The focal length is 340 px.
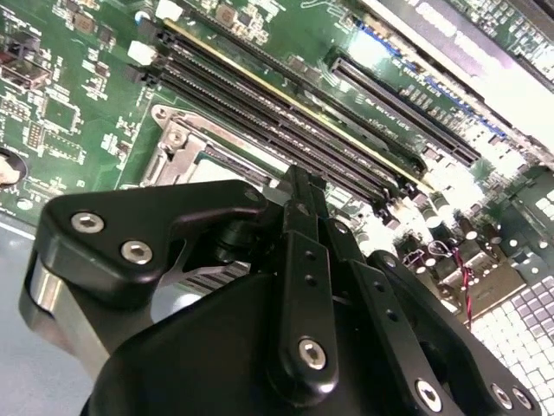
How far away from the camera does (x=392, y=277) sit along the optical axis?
0.110 m

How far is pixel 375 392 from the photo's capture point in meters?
0.070

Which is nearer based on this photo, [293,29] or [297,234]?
[297,234]

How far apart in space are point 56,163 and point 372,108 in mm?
176

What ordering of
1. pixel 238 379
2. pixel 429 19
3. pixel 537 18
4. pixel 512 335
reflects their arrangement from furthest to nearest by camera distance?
pixel 512 335
pixel 537 18
pixel 429 19
pixel 238 379

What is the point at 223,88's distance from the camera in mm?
161

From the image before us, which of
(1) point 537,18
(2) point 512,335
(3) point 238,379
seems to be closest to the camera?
(3) point 238,379

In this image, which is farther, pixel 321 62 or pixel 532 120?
pixel 321 62

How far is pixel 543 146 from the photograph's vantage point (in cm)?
10.3

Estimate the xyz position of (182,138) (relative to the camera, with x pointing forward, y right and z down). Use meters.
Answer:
(0.174, -0.048, -0.035)

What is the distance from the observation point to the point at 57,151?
0.189m

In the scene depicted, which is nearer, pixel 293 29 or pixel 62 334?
pixel 62 334

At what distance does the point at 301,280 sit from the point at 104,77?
14.6cm

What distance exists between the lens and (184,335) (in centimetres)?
6.3

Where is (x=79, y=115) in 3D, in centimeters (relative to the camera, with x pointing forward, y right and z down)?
(17.6, -10.2, -4.7)

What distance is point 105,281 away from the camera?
0.067 m

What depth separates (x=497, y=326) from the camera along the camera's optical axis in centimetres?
19.0

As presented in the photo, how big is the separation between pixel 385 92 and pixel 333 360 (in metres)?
0.125

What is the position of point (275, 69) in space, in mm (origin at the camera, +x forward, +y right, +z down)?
(152, 0, -61)

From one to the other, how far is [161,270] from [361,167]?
13.5 centimetres

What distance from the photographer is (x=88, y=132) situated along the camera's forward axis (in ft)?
0.596

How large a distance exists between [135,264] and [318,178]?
0.331 ft

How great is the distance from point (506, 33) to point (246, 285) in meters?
0.155
